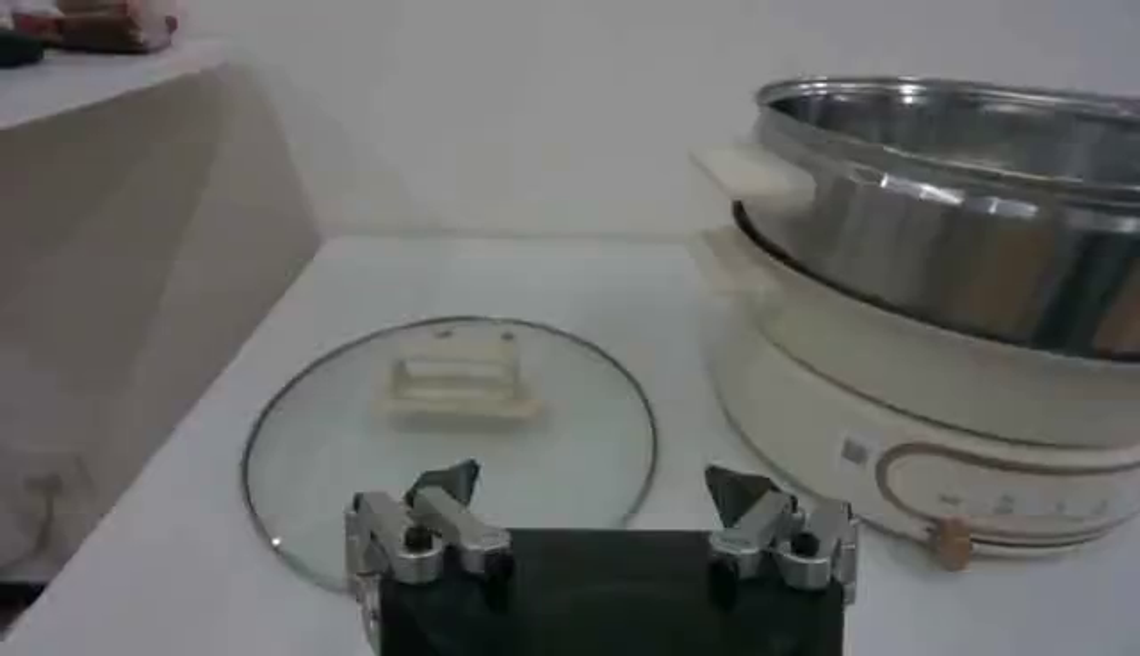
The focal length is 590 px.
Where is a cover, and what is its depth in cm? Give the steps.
Location: (451, 446)
Edge pixels: (242, 487), (643, 395)
Apparent size = sqrt((643 - 242)^2 + (487 - 395)^2) = 411 px
Physical size: about 28.9 cm
Distance from the camera = focal length * physical size / apparent size = 590 * 28.9 / 411 = 41.5 cm
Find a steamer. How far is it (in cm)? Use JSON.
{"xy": [944, 205], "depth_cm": 25.0}
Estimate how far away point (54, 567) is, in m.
1.09
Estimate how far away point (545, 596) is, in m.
0.12
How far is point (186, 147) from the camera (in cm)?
66.5
